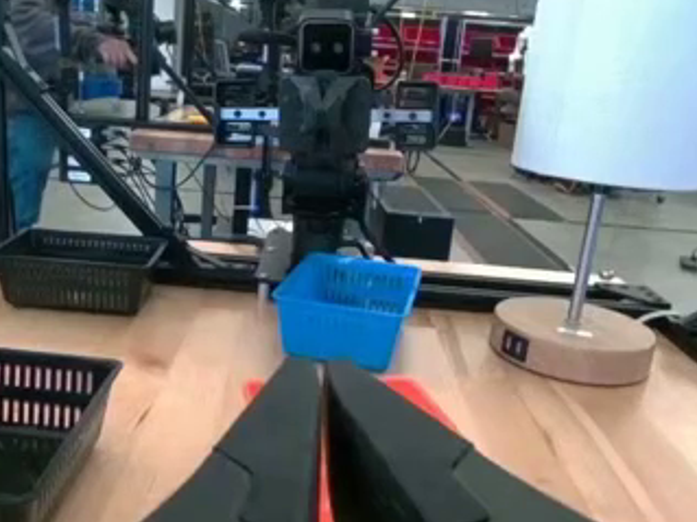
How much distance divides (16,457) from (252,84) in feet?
1.213

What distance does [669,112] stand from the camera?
57.4cm

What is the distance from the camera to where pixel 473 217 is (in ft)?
12.936

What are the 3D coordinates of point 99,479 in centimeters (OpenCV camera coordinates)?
(-15.0, 13.1, 41.1)

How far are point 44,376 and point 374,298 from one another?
0.363 meters

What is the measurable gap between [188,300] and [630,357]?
41.3 cm

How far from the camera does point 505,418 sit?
0.553 meters

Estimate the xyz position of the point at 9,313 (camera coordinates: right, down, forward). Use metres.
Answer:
(-0.321, 0.050, 0.641)

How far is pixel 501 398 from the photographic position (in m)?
0.586

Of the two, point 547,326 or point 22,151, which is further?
point 22,151

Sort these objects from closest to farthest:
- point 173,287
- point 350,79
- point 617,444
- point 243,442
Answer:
point 243,442 → point 617,444 → point 350,79 → point 173,287

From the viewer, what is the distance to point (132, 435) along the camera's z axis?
464 millimetres

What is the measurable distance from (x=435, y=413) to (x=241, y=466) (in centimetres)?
48.8

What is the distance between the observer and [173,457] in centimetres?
44.4

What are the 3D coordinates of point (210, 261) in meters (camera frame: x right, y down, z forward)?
(-0.156, 0.000, 0.786)

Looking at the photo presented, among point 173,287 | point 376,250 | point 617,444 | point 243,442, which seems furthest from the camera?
point 376,250

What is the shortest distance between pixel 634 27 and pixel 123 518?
0.496 m

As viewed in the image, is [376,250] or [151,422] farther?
[376,250]

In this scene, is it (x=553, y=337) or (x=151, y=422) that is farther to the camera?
(x=553, y=337)

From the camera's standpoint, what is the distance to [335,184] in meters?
0.729

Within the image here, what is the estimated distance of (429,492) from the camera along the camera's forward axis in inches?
2.72

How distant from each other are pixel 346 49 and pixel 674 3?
245mm

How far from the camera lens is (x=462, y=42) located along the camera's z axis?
421.8 centimetres
